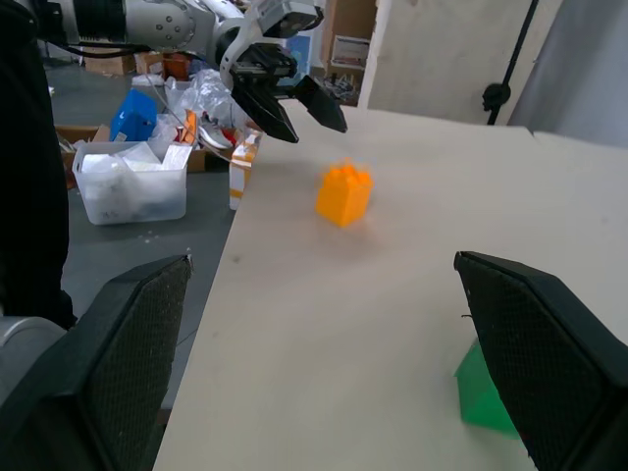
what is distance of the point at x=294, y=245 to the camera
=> 0.295 metres
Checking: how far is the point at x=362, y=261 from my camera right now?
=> 0.290 metres
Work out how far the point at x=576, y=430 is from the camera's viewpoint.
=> 0.061 metres
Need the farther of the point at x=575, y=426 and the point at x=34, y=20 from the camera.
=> the point at x=34, y=20
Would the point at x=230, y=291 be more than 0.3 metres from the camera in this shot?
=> no
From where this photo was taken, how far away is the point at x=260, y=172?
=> 0.378 metres
